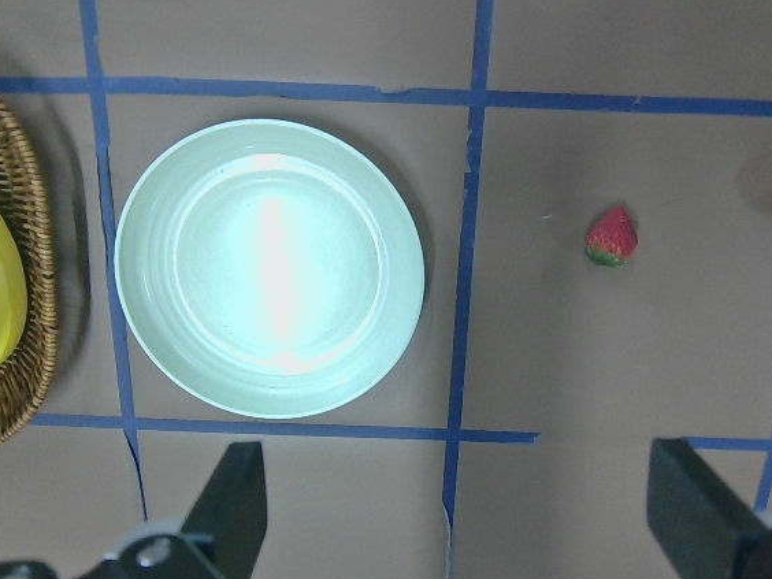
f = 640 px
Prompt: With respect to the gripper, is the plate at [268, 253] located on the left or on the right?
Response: Left, as far as I can tell.

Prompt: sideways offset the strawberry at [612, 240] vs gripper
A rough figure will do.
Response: 11 centimeters to the right.

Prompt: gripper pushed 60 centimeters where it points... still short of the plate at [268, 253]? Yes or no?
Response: No

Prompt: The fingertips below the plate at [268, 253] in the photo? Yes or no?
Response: Yes.

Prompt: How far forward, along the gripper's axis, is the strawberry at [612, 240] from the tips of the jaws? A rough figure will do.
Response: Close to 25 centimeters.

